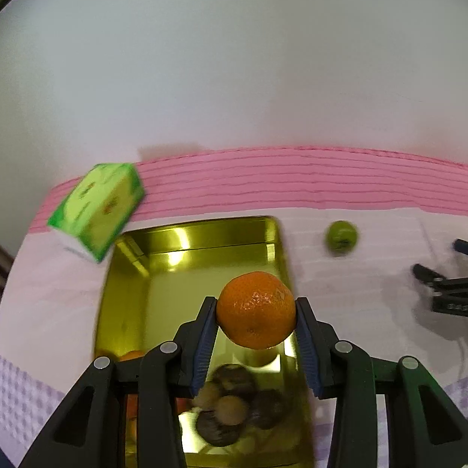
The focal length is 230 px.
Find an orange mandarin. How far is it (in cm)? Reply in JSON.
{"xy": [255, 309], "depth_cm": 9.6}
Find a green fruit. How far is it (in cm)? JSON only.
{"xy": [340, 236], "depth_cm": 23.8}
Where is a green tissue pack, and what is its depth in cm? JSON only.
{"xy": [98, 210], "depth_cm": 23.1}
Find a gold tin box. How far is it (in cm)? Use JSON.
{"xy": [126, 289], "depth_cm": 21.9}
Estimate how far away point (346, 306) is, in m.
0.22
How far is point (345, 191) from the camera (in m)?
0.31
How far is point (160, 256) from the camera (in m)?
0.25
